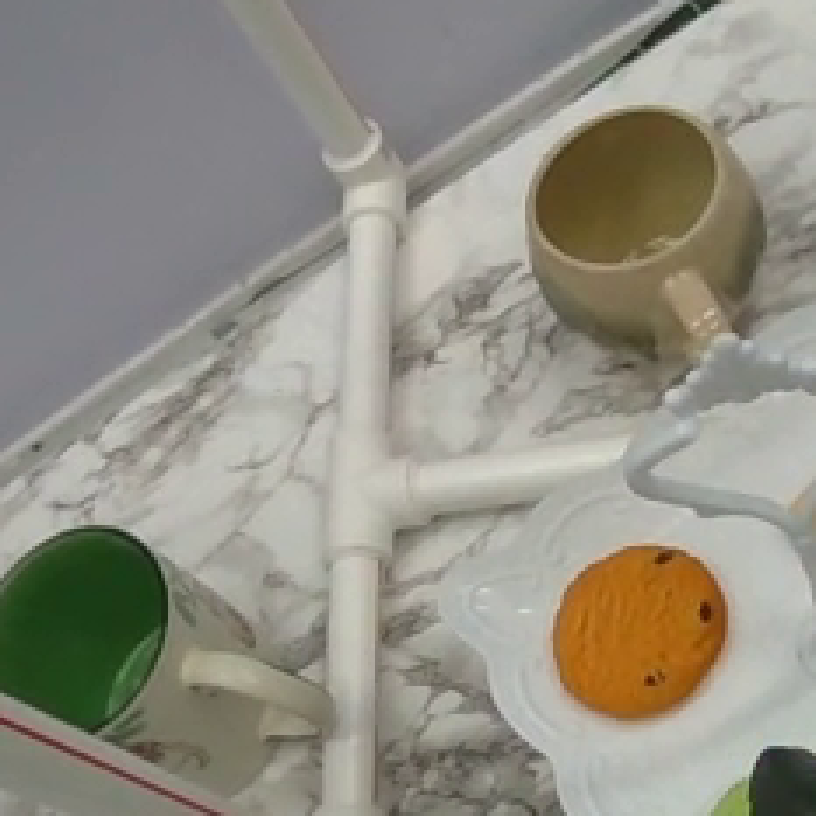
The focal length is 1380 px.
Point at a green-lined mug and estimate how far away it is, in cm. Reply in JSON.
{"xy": [92, 635], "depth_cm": 63.4}
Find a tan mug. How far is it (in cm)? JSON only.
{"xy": [646, 218], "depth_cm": 62.5}
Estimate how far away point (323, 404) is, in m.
0.718
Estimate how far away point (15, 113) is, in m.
0.642
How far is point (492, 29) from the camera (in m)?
0.709
